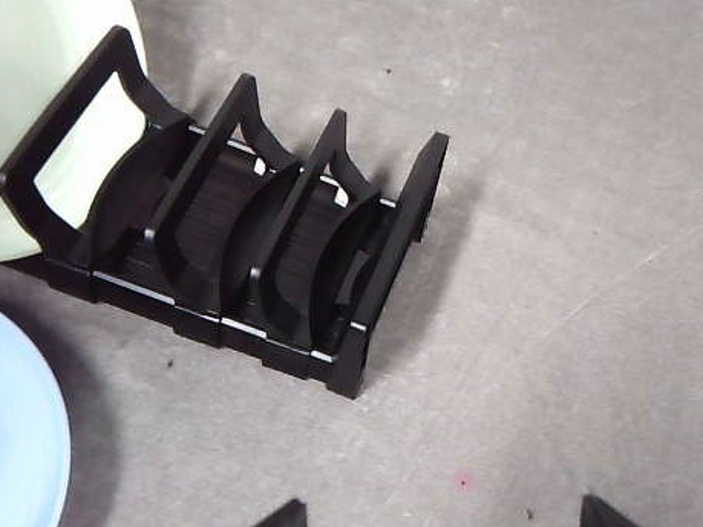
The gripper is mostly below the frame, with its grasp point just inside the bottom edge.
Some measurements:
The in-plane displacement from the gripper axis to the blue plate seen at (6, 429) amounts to 194 millimetres to the left and 71 millimetres down.
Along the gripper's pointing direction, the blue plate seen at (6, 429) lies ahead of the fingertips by 172 millimetres.
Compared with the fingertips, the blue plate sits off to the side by 194 millimetres to the left.
